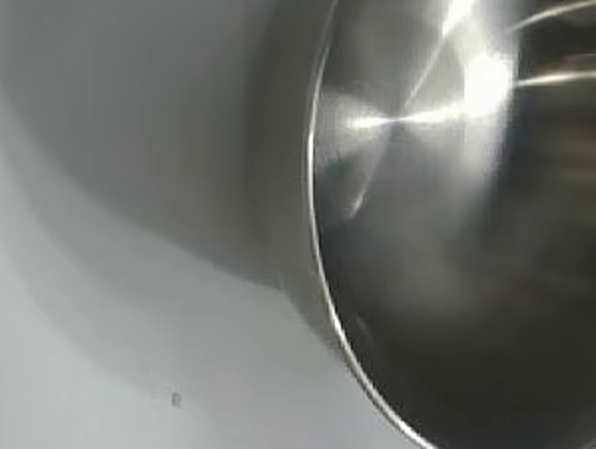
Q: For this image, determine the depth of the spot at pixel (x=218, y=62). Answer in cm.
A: I'd say 38cm.
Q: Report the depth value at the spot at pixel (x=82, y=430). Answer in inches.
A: Its depth is about 15in.
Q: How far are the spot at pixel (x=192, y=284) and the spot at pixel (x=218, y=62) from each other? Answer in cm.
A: They're about 8cm apart.
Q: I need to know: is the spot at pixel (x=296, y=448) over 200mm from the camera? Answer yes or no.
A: yes
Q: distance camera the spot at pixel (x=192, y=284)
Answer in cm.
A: It's 39cm away.
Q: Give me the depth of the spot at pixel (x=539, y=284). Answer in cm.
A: The camera is 40cm from the spot at pixel (x=539, y=284).
